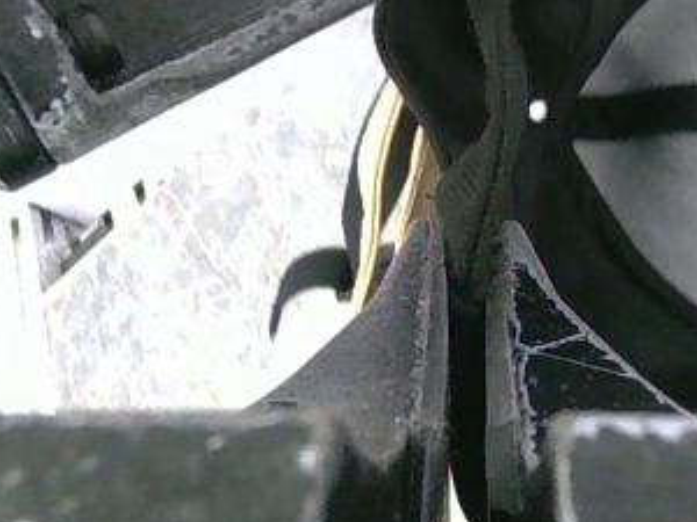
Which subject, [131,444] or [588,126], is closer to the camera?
[131,444]

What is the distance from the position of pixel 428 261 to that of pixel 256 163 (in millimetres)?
388

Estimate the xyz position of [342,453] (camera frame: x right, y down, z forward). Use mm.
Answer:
(0, 7, 36)

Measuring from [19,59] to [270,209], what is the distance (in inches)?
16.00

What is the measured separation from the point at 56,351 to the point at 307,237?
187mm

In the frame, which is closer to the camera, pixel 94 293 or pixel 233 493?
pixel 233 493

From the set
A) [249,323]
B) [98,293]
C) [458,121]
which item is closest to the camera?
[458,121]

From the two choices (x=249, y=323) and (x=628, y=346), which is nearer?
(x=628, y=346)

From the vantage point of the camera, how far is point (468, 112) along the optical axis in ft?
0.536

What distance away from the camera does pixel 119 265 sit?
54.9 cm

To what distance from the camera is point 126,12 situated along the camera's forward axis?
0.280 ft

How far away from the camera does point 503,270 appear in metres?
0.117

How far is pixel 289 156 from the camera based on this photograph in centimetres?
48.8

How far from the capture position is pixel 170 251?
1.713 ft

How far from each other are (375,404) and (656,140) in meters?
0.212

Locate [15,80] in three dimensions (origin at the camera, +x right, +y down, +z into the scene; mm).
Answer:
(-26, -15, 75)

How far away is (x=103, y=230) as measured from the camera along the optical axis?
581mm

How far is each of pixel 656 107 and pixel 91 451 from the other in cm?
25.6

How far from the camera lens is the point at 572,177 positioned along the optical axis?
0.273 meters

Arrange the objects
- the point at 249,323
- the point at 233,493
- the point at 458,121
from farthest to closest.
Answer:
the point at 249,323 > the point at 458,121 > the point at 233,493

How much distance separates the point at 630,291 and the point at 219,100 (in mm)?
347

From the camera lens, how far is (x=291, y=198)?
0.473 m

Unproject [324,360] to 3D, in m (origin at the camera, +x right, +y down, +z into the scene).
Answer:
(-0.002, 0.010, 0.092)
